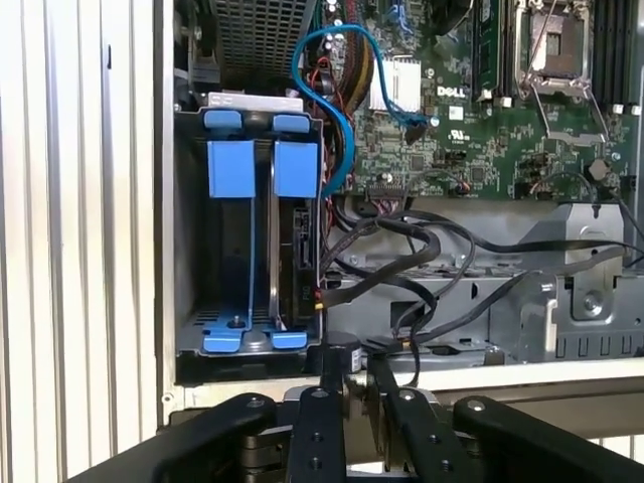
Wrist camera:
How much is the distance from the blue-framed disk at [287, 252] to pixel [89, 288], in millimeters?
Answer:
210 millimeters
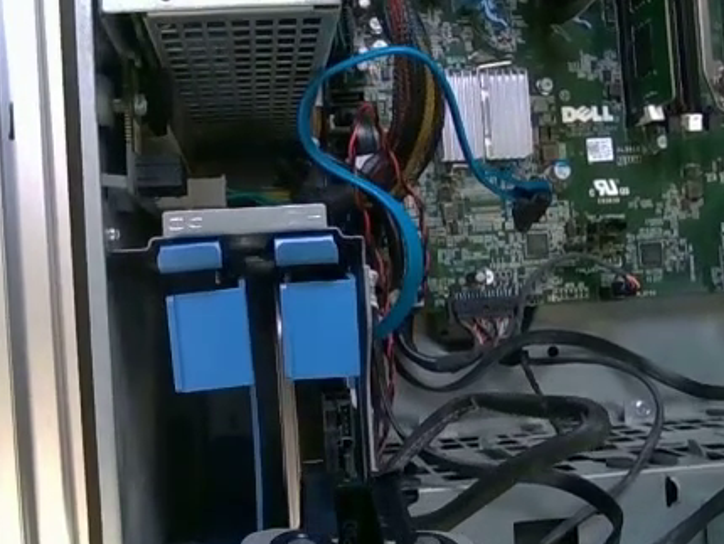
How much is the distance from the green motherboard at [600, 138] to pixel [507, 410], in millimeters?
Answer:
141 millimeters
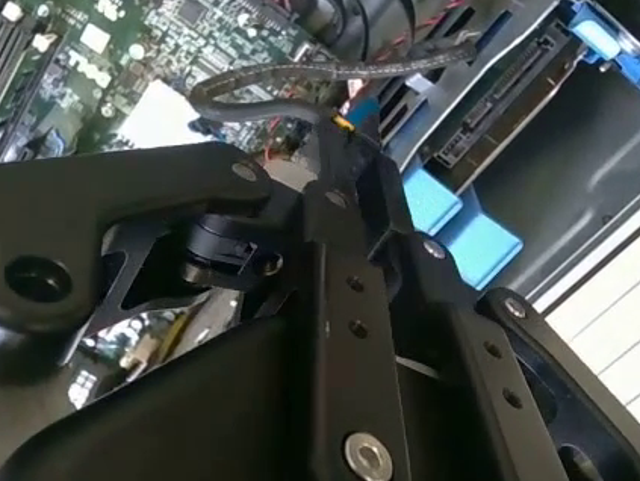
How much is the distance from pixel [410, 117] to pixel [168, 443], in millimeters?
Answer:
199 millimeters
